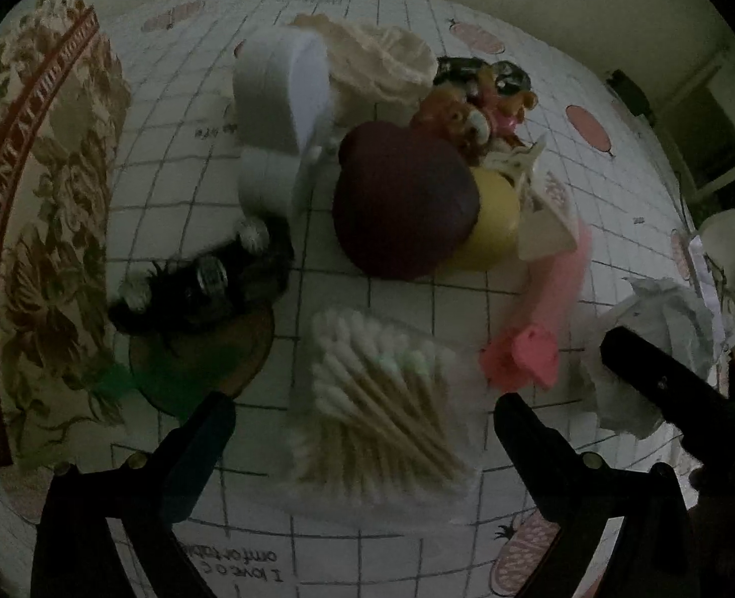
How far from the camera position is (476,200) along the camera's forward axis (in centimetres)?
10.5

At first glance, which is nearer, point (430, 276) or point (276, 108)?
point (276, 108)

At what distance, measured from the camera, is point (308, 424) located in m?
0.113

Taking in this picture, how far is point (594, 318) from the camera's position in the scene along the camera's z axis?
166mm

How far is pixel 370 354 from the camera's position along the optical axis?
0.383 ft

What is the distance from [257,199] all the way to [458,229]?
0.073 meters

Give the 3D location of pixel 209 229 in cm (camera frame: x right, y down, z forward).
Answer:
(-7.6, -3.4, 13.3)

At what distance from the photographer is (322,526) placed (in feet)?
0.364

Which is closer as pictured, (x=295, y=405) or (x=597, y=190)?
(x=295, y=405)

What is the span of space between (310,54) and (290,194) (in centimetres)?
4.9

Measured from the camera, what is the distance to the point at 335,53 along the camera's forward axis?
4.50 inches

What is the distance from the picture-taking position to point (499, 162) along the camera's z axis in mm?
128

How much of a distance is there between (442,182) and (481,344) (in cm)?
8.4

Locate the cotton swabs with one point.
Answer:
(380, 404)

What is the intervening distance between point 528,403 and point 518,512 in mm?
66

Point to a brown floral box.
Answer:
(28,213)

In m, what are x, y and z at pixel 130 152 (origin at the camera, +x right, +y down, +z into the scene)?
(-0.147, -0.093, 0.133)

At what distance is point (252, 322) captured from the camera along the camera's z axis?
0.125m

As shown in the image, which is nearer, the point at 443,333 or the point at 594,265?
the point at 443,333
